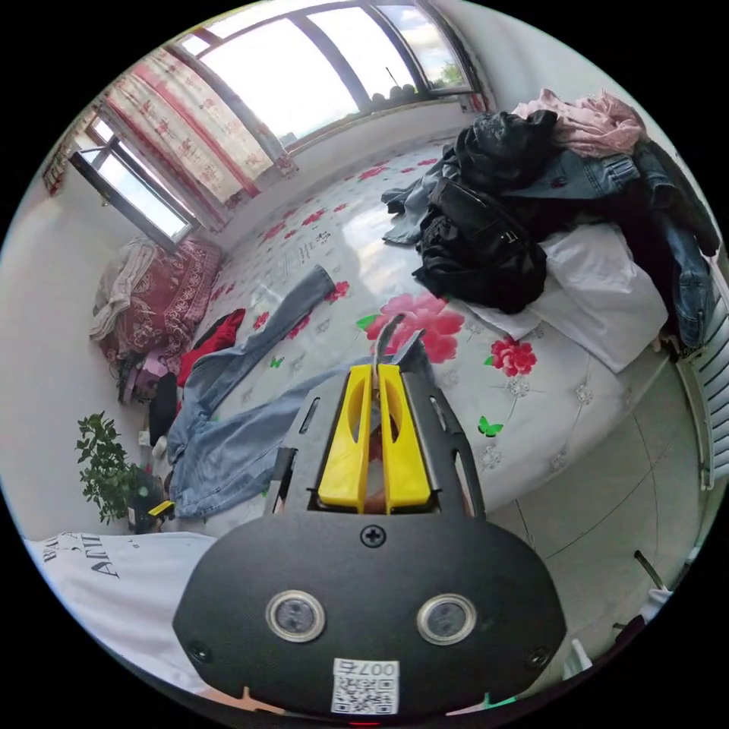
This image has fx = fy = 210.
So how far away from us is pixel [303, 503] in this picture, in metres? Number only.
0.058
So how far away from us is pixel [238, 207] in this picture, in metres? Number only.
1.077
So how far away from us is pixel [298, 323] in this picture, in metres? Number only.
0.548
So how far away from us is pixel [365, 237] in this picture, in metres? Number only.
0.602
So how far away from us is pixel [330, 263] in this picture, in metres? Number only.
0.613
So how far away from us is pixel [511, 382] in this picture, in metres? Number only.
0.279
